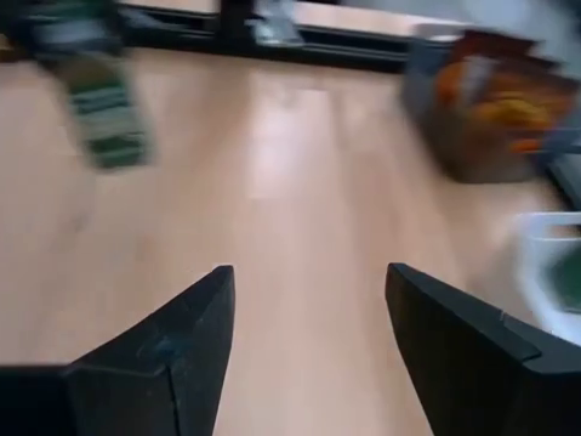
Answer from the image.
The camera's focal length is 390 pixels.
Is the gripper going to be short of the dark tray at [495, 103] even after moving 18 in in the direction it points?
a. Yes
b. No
b
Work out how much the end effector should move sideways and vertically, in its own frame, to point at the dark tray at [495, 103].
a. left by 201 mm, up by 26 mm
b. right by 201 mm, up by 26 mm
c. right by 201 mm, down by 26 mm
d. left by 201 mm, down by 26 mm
b
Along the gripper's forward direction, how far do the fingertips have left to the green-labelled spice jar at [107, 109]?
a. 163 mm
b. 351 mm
a
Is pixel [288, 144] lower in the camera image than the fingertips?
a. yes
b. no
b
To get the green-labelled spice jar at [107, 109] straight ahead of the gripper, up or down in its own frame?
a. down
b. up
b
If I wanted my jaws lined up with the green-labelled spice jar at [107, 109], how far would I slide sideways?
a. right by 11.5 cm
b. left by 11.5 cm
b
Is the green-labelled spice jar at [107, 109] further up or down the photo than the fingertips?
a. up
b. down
a
